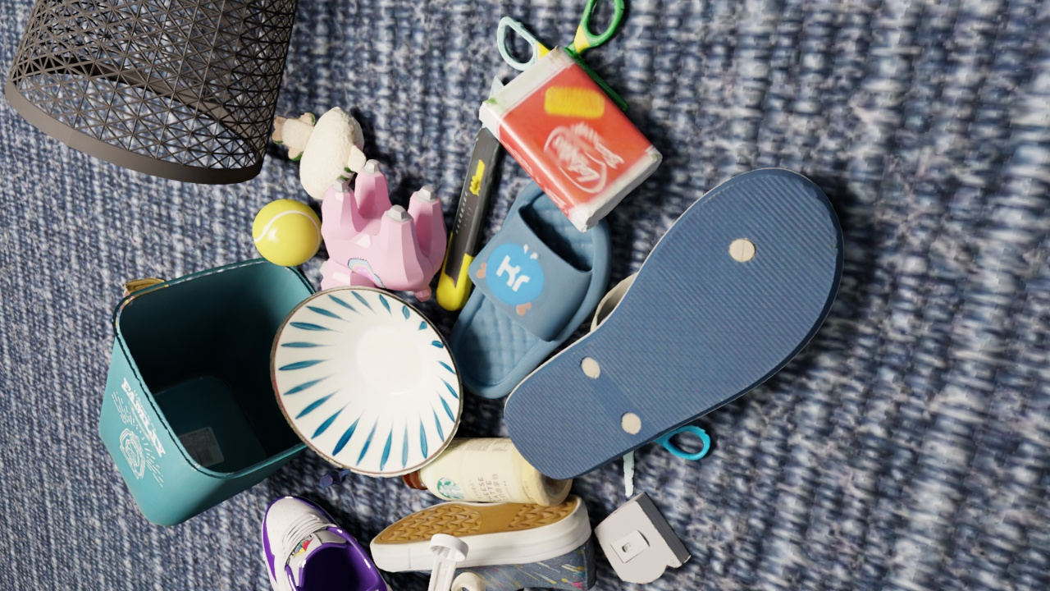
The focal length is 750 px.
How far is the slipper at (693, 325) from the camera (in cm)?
53.5
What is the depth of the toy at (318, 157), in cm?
69.2
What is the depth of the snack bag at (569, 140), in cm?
53.1
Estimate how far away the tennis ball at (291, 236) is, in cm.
73.3
